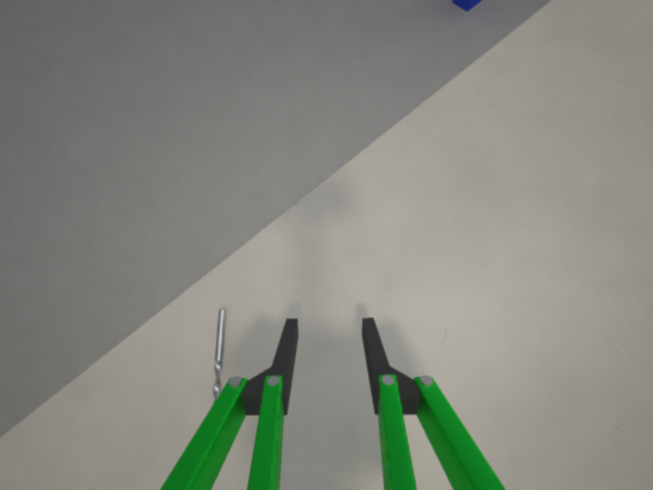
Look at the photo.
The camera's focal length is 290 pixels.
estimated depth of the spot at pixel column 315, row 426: 16.4 cm.
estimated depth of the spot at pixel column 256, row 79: 145.6 cm.
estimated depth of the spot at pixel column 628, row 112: 19.4 cm.
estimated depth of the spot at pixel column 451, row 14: 140.5 cm.
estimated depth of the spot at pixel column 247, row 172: 129.8 cm.
